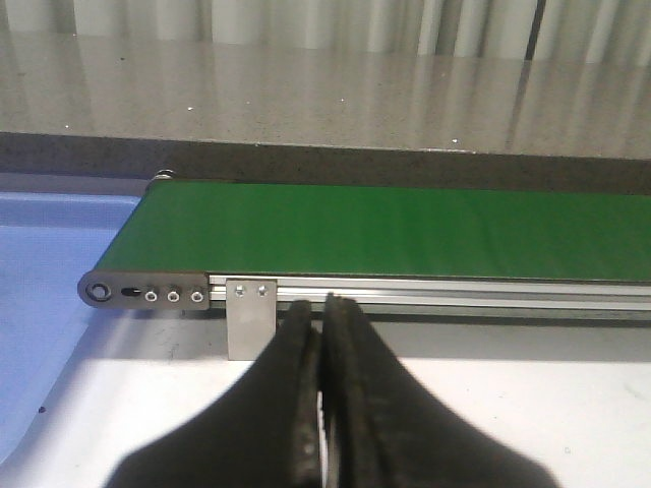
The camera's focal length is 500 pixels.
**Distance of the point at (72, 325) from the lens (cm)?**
Roughly 33.3 centimeters

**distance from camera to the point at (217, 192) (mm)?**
Roughly 439 millimeters

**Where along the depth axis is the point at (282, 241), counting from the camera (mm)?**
Roughly 370 millimeters

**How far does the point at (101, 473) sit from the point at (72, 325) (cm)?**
Roughly 10.1 centimeters

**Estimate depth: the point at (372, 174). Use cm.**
Roughly 51.3 centimeters

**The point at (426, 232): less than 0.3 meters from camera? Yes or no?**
No

